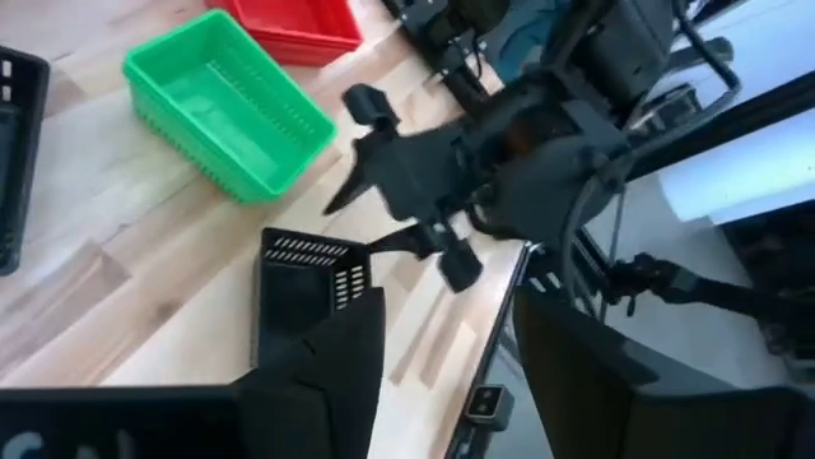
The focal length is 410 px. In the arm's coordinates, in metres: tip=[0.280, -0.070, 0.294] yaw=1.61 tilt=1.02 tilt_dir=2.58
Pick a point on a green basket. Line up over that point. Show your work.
Green basket: at (219, 100)
Spot straight below the gripper: (156, 383)
Offset right in the picture: about -0.007 m, ignoring height (the point only appears right of the landing spot because of the viewpoint)
Offset up in the picture: about 0.269 m
Picture right, in the arm's axes = (cos(yaw), sin(yaw)) = (cos(1.61), sin(1.61)) = (-0.039, 0.999)
Picture up, in the arm's axes = (-sin(yaw), cos(yaw)) = (-0.999, -0.039)
Move = offset right * picture right + offset up * picture up = -0.007 * (-0.039, 0.999) + 0.269 * (-0.999, -0.039) = (-0.268, -0.017) m
New position = tip + move = (0.280, -0.070) + (-0.268, -0.017) = (0.012, -0.087) m
Distance to move = sqrt((-0.268)^2 + (-0.017)^2) = 0.269 m
Lined up before the move (within 0.02 m)? 0.269 >= 0.02, so no
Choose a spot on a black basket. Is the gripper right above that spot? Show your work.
Black basket: at (23, 69)
Spot straight below the gripper: (156, 383)
Offset right in the picture: about -0.137 m
Offset up in the picture: about 0.195 m
Picture right, in the arm's axes = (cos(yaw), sin(yaw)) = (cos(1.61), sin(1.61)) = (-0.039, 0.999)
Picture up, in the arm's axes = (-sin(yaw), cos(yaw)) = (-0.999, -0.039)
Move = offset right * picture right + offset up * picture up = -0.137 * (-0.039, 0.999) + 0.195 * (-0.999, -0.039) = (-0.189, -0.144) m
New position = tip + move = (0.280, -0.070) + (-0.189, -0.144) = (0.091, -0.214) m
Distance to move = sqrt((-0.189)^2 + (-0.144)^2) = 0.238 m
Lined up (within 0.02 m)? 0.238 >= 0.02, so no
